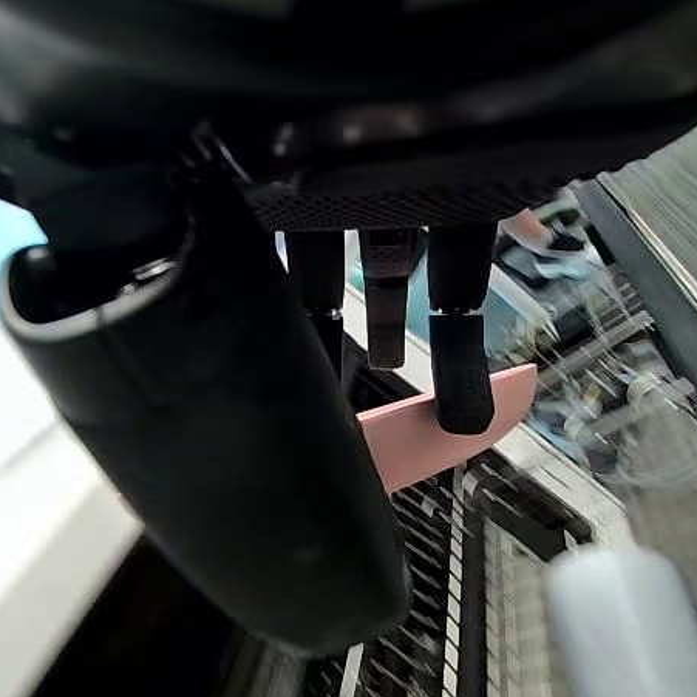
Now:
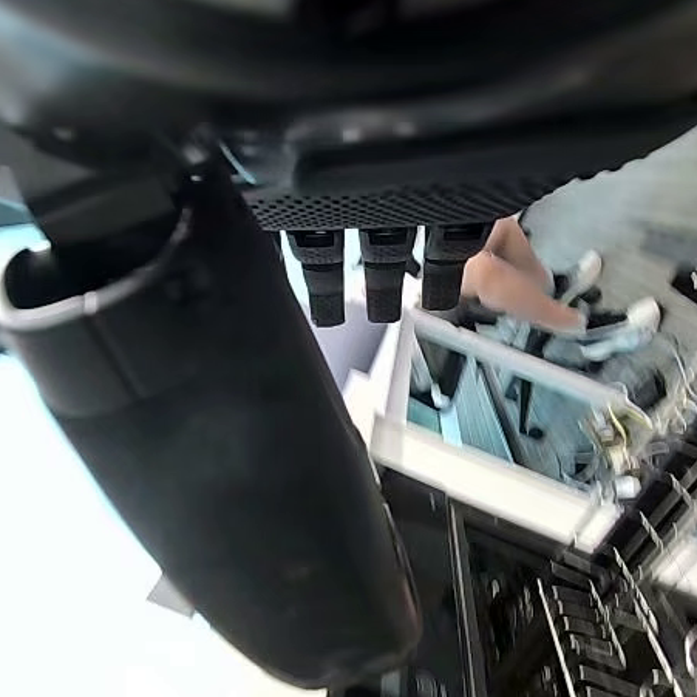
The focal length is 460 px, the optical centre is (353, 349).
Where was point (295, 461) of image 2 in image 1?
on the gripper
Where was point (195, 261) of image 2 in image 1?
on the gripper
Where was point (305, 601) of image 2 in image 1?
on the gripper
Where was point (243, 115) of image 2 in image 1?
on the gripper
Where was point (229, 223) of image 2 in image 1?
on the gripper
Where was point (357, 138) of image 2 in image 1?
on the gripper
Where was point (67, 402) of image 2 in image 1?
on the gripper
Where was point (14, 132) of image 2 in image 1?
on the gripper
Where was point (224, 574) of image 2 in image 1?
on the gripper
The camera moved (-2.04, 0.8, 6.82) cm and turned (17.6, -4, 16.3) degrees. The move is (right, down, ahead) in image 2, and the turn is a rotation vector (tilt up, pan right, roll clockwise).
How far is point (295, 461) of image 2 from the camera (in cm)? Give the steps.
Match in image 1: it moves with the camera, so can't triangulate
Depth by eye ≈ 6.2 cm
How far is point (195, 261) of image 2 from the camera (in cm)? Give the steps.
Match in image 1: it moves with the camera, so can't triangulate
Depth by eye ≈ 4.8 cm
